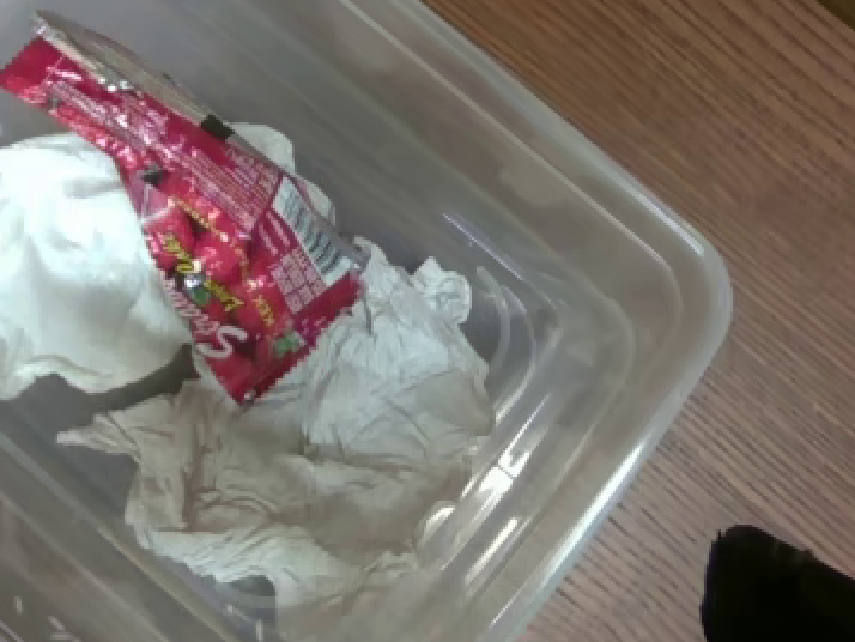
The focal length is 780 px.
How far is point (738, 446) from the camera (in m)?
0.28
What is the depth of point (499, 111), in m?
0.19
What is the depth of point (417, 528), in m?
0.27
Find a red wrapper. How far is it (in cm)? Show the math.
Location: (257, 264)
Edge pixels: (63, 28), (310, 345)
Size in pixels = sqrt((310 - 63)^2 + (345 - 28)^2) = 402 px
True size: about 12.4 cm
Distance from the camera = focal length * true size / size in pixels = 780 * 12.4 / 402 = 24.1 cm
